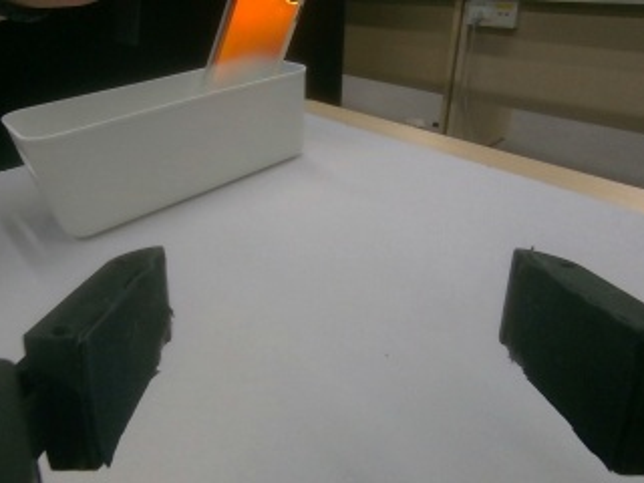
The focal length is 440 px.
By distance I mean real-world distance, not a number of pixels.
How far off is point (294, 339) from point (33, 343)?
21.5 cm

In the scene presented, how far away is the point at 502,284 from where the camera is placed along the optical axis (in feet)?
1.012

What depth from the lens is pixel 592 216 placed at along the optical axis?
0.379 meters

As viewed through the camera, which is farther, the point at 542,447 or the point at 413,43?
the point at 413,43

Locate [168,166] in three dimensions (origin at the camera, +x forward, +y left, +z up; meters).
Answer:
(0.382, 0.137, 0.067)

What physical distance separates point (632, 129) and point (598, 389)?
1.677m

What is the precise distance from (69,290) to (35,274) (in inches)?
1.69

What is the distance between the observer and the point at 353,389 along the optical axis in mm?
239

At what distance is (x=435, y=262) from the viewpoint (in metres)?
0.330

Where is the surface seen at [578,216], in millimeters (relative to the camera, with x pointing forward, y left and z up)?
(380, -215, 21)

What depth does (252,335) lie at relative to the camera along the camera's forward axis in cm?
27.3

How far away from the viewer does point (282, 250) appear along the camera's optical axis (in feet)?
1.141

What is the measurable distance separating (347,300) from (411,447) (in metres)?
0.108

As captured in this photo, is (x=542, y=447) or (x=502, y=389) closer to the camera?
(x=542, y=447)

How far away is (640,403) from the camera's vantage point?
72mm

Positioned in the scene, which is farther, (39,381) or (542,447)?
(542,447)

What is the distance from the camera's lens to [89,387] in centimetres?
6.4
